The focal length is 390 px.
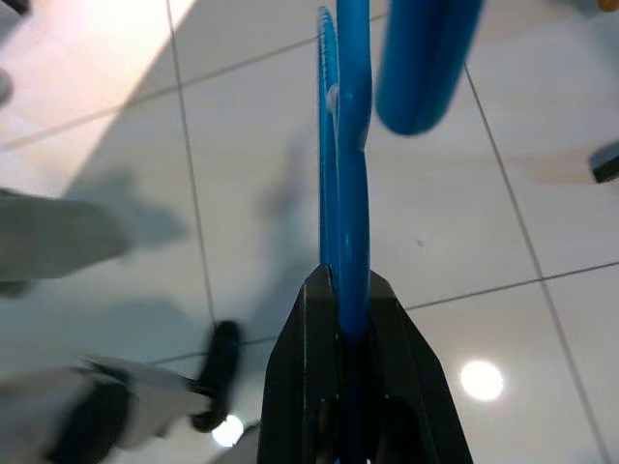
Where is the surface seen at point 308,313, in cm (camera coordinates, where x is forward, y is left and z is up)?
(7.9, 0.1, -1.7)

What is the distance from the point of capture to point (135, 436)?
0.416 meters

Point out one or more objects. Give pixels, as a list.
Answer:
- blue hanger (353,174)

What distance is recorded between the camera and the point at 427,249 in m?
0.700

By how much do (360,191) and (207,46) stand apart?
0.925 m

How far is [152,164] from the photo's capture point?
85.7 centimetres

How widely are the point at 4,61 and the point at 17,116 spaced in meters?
0.165

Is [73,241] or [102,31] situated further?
[102,31]

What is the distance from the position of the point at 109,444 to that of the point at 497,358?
573mm

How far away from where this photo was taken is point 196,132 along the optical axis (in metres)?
0.845

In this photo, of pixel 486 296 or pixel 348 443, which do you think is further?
pixel 486 296

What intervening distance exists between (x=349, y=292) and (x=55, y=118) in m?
1.101

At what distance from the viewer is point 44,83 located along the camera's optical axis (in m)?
0.962

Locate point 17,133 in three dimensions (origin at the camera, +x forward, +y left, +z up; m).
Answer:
(0.959, 0.722, 0.230)

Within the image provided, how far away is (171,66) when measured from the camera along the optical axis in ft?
2.917

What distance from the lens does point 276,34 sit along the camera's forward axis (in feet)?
2.758

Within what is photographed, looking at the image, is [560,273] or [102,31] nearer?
[560,273]

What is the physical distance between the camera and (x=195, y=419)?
0.686 meters
